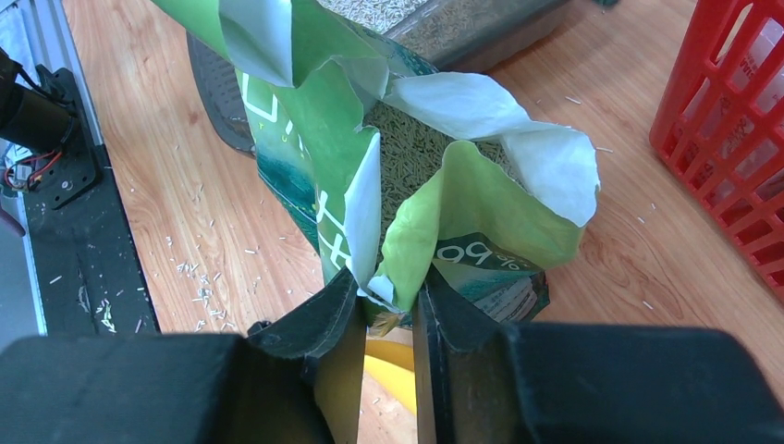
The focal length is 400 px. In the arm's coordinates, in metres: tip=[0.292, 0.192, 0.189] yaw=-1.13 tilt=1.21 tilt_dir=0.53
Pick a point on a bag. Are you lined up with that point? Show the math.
Bag: at (499, 253)
Where the gripper would land if it went straight down: (372, 267)
Gap right in the picture ≈ 0.047 m
Gap up in the picture ≈ 0.003 m
Picture right, in the arm's axes = (cos(yaw), sin(yaw)) = (cos(-1.13), sin(-1.13)) = (0.427, -0.904)
Picture up, in the arm's axes = (-sin(yaw), cos(yaw)) = (0.904, 0.427)
Move = gap right × picture right + gap up × picture up = 0.047 × (0.427, -0.904) + 0.003 × (0.904, 0.427) = (0.023, -0.041) m
Target = tip + move = (0.292, 0.192) + (0.023, -0.041) = (0.315, 0.151) m
Length of the move = √(0.023² + (-0.041)²) = 0.047 m
Lined up (within 0.02 m)? 0.047 ≥ 0.02, so no
